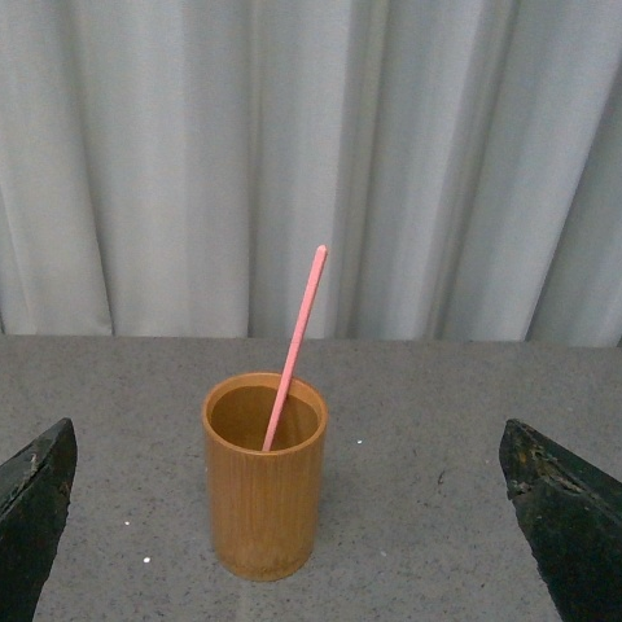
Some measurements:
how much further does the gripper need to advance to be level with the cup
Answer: I'd say 14.8 cm.
